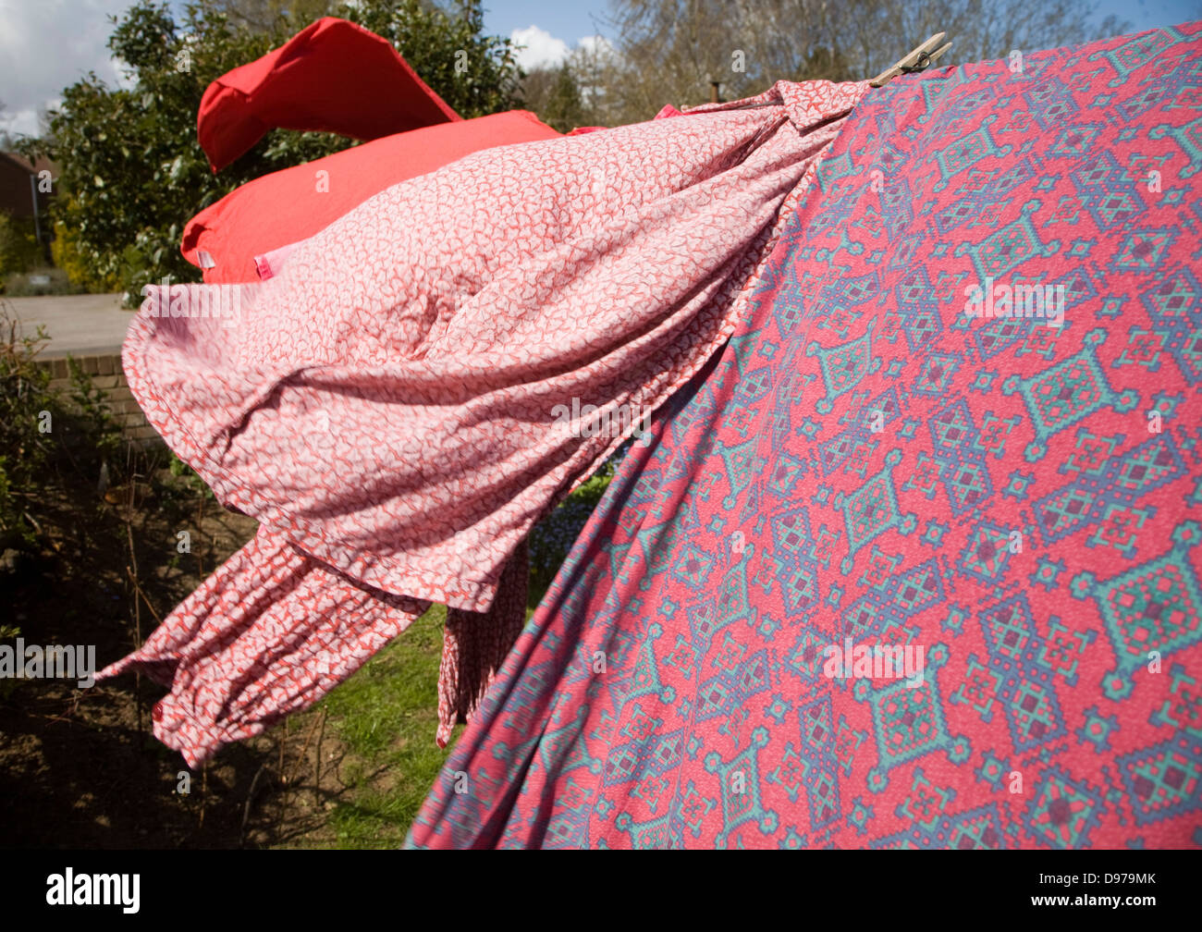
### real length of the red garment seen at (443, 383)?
27.6 in.

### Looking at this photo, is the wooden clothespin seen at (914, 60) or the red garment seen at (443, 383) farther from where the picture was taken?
The wooden clothespin.

